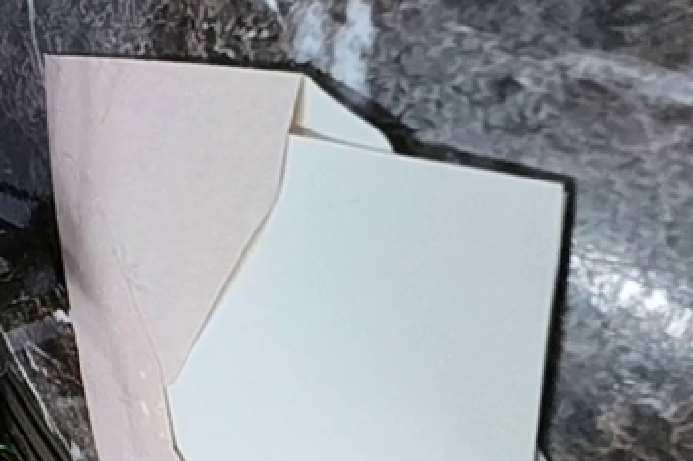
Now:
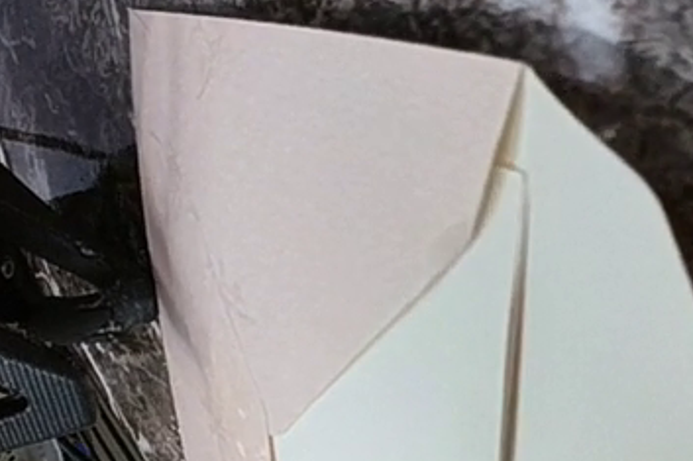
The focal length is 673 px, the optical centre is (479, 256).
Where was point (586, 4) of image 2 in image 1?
[345, 55]
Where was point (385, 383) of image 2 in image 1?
[244, 351]
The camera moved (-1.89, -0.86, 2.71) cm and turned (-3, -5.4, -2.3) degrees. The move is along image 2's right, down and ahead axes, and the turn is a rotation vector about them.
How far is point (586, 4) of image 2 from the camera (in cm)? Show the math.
Same point in image 1: (345, 55)
Lens distortion: too large to triangulate
Estimated depth ≈ 6.0 cm
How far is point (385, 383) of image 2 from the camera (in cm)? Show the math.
Same point in image 1: (244, 351)
Lens distortion: too large to triangulate
Estimated depth ≈ 9.4 cm
